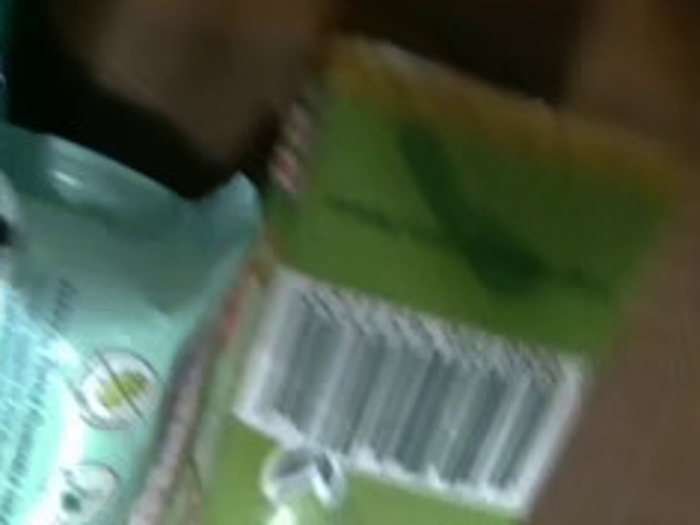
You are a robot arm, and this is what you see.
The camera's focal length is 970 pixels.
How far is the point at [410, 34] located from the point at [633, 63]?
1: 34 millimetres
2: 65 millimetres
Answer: 1: 34 millimetres
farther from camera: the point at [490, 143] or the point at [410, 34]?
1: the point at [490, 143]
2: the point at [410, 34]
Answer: 2: the point at [410, 34]
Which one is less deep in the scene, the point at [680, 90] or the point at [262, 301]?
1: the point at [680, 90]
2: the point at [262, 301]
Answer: 2: the point at [262, 301]
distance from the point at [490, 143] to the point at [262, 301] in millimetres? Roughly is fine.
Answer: 29 millimetres
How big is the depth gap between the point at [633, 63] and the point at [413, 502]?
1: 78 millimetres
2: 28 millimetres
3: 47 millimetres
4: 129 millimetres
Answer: 3: 47 millimetres
